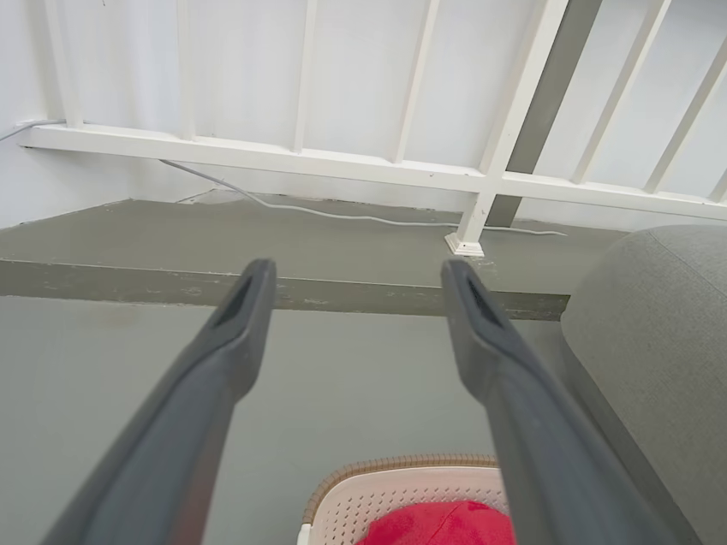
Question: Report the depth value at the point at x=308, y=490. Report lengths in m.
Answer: 0.535 m.

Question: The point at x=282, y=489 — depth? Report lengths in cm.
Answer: 52.9 cm.

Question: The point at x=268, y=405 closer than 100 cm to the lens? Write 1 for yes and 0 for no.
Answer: 1

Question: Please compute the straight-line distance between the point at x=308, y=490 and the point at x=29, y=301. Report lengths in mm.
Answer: 565 mm.

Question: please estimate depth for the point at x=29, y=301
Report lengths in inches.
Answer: 26.6 in.

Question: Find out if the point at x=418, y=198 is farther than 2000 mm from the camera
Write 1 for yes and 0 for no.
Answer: 0

